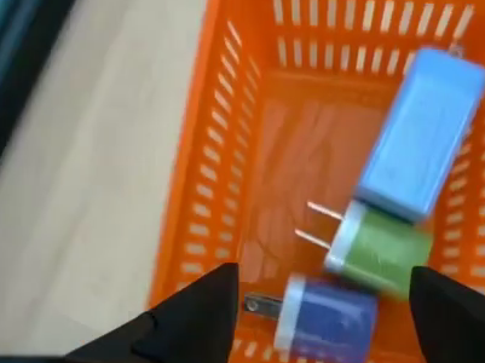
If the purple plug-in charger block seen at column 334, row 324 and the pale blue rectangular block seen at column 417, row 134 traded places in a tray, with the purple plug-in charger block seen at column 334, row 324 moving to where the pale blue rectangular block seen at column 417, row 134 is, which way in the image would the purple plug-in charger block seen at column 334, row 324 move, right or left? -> Right
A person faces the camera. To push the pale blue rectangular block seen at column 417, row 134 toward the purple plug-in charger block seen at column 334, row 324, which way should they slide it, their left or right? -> Right
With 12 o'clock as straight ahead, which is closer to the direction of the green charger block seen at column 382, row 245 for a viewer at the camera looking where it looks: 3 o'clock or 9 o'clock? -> 3 o'clock
